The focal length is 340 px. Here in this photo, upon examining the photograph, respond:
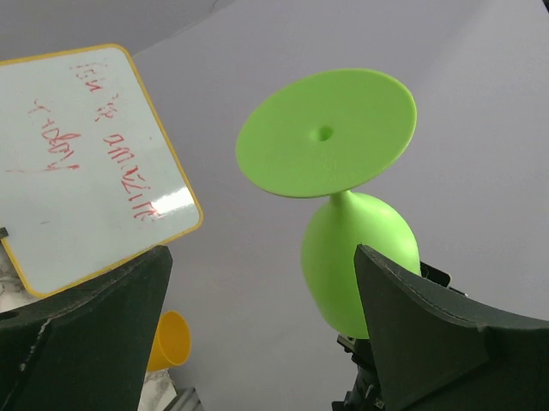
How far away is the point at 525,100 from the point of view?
598 mm

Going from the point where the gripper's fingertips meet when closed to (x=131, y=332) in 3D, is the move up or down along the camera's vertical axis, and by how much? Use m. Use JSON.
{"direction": "down", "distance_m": 0.022}

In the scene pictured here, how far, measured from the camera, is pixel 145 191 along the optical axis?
560mm

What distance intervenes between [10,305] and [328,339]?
0.553 metres

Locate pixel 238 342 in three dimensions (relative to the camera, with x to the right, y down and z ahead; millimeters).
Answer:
(-85, 293, 742)

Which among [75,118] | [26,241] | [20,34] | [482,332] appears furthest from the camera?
[20,34]

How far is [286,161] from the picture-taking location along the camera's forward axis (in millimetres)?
133

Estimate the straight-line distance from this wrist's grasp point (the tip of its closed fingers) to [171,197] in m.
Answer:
0.464

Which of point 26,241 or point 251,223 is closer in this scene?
point 26,241

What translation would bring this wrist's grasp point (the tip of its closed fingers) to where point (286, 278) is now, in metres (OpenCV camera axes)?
(0.025, 0.127, 0.564)

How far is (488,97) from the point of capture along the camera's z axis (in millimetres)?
611

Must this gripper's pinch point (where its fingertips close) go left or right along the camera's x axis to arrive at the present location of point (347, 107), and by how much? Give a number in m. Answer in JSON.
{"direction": "right", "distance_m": 0.035}

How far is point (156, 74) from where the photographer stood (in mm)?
753

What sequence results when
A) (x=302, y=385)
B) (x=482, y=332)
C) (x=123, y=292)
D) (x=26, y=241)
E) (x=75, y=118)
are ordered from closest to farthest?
(x=482, y=332), (x=123, y=292), (x=26, y=241), (x=75, y=118), (x=302, y=385)

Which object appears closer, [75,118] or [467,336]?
[467,336]

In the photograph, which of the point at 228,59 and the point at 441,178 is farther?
the point at 228,59

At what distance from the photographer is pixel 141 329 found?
0.385ft

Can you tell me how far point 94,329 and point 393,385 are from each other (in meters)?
0.088

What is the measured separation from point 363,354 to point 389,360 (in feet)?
0.584

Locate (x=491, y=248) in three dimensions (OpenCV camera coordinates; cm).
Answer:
(40.1, 7.3, 62.4)

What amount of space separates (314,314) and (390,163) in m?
0.633

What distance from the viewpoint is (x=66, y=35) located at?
62.3 cm

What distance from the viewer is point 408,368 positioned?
90mm

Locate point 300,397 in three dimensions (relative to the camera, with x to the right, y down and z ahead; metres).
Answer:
(0.050, 0.406, 0.720)

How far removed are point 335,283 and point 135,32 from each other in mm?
717

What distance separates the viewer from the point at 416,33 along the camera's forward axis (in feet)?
2.078

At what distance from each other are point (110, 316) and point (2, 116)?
1.820 ft
